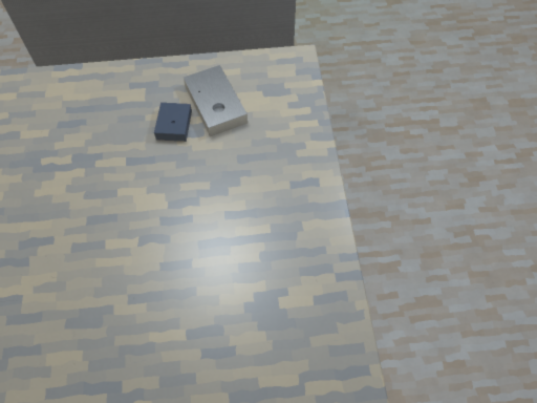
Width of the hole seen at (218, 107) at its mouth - 0.023 m
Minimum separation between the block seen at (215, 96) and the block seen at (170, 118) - 0.009 m
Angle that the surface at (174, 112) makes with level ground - 0 degrees
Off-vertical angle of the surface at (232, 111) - 90 degrees
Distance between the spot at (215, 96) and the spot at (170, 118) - 0.093 m
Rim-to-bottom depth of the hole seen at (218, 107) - 0.012 m
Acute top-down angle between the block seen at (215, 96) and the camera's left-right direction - 66 degrees
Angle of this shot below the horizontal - 60 degrees
